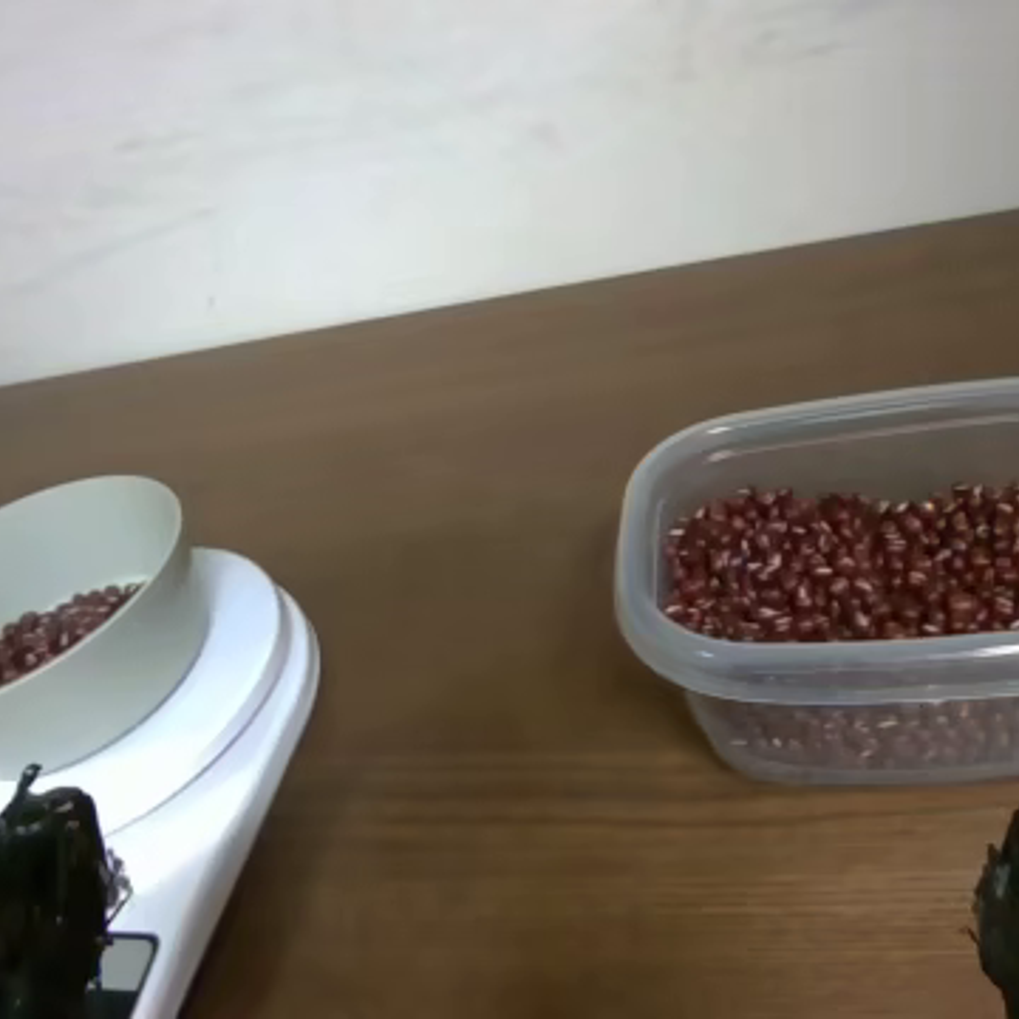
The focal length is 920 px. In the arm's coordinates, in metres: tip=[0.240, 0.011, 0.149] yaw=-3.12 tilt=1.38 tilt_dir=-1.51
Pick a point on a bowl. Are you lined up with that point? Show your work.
Bowl: at (86, 536)
Where the gripper would land, going straight down: below the picture
Gap right in the picture ≈ -0.213 m
Gap up in the picture ≈ 0.228 m
Picture right, in the arm's axes = (cos(yaw), sin(yaw)) = (cos(-3.12), sin(-3.12)) = (-1.000, -0.022)
Picture up, in the arm's axes = (-sin(yaw), cos(yaw)) = (0.022, -1.000)
Move = gap right * picture right + gap up * picture up = -0.213 * (-1.000, -0.022) + 0.228 * (0.022, -1.000) = (0.218, -0.223) m
Goal = tip + move = (0.240, 0.011) + (0.218, -0.223) = (0.458, -0.212) m
Length of the move = sqrt(0.218^2 + (-0.223)^2) = 0.312 m
Lined up (within 0.02 m)? 0.312 >= 0.02, so no
